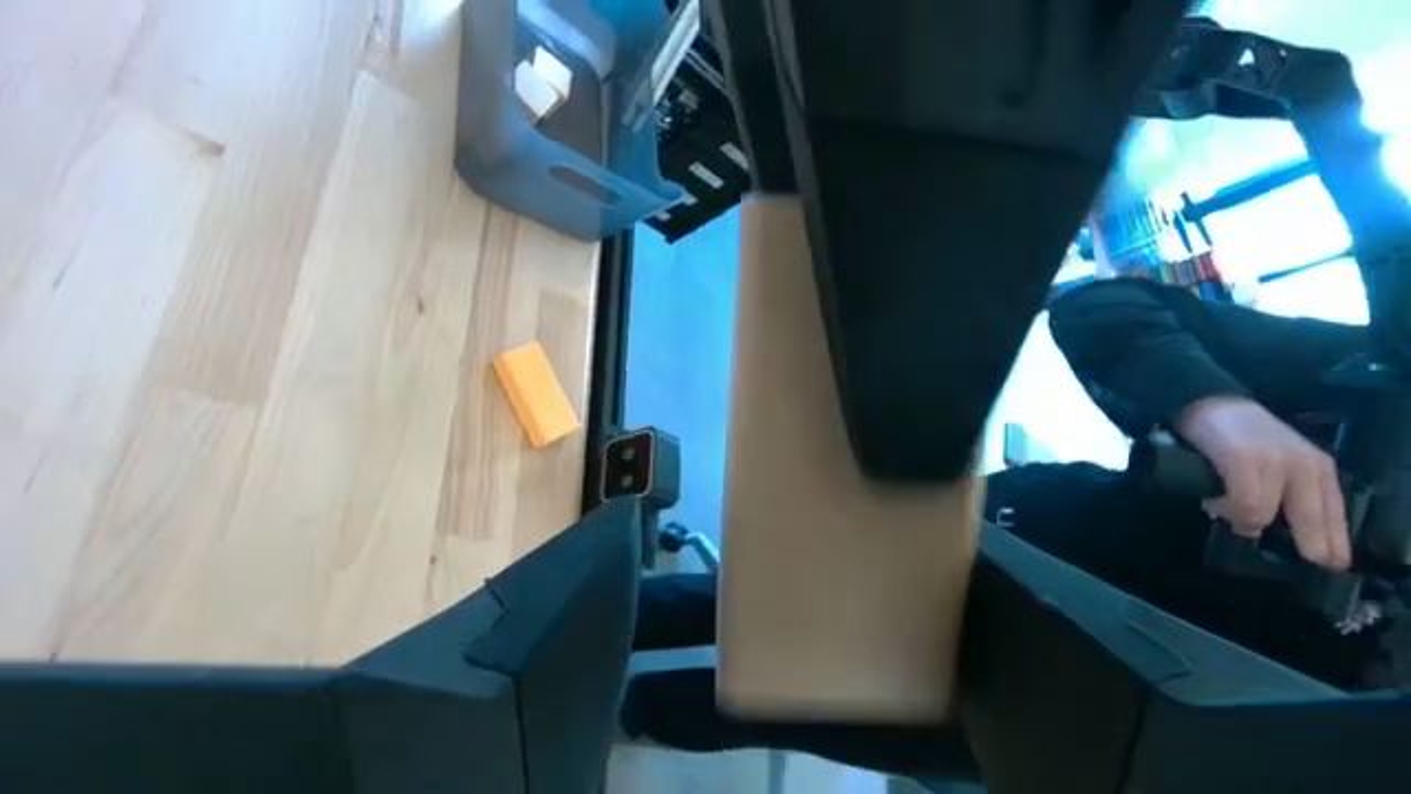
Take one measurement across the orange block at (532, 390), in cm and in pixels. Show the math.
Physical size: about 6.2 cm
Edges: (512, 348), (556, 437)
Apparent size = sqrt((556 - 512)^2 + (437 - 348)^2) = 99 px
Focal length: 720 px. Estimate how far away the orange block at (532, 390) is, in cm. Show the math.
Depth = focal length * physical size / apparent size = 720 * 6.2 / 99 = 45.1 cm
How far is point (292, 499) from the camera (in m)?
0.339
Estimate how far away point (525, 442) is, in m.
0.453
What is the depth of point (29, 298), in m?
0.287
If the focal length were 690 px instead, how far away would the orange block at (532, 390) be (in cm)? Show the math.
Depth = focal length * physical size / apparent size = 690 * 6.2 / 99 = 43.2 cm
